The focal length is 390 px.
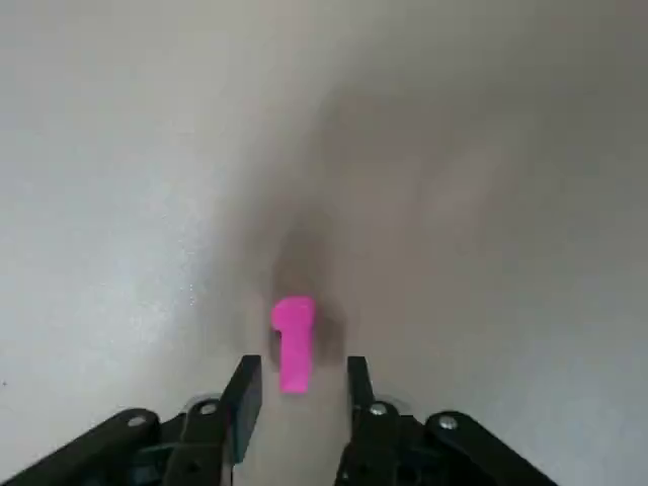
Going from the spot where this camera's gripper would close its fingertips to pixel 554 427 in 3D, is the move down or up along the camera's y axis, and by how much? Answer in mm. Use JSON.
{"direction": "down", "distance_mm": 27}

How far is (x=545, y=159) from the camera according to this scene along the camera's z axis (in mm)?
147

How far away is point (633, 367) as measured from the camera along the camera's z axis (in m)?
0.160

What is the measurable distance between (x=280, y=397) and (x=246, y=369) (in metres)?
0.046

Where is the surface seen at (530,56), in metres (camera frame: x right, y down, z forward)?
(0.074, -0.070, 0.141)

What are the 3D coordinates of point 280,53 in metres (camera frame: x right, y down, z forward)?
(-0.017, -0.073, 0.147)

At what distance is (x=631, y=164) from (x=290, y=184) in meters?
0.129

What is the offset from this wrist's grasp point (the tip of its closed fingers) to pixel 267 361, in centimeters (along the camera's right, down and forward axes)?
(-1.7, -0.1, 1.4)

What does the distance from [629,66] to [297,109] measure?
121 millimetres

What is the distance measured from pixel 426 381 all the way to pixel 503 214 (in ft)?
0.250

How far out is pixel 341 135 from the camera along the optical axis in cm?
15.1

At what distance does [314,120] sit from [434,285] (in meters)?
0.081

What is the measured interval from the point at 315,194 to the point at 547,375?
12.2 cm

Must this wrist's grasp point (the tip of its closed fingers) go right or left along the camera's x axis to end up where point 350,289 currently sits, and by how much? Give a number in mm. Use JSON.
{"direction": "right", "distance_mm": 19}

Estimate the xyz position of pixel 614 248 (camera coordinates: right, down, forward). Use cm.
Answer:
(11.2, 0.0, 15.2)

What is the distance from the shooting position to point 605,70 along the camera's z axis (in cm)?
14.0

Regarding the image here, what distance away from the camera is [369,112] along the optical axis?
0.148 m

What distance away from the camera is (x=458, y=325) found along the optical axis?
0.162 metres

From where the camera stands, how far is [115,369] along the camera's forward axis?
0.176 meters

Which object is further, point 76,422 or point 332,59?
point 76,422

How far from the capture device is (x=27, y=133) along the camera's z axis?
0.520ft

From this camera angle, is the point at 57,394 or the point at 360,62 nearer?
the point at 360,62

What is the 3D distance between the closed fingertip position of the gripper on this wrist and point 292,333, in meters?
0.018

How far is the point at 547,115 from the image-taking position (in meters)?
0.144

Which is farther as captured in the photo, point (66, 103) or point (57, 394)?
point (57, 394)
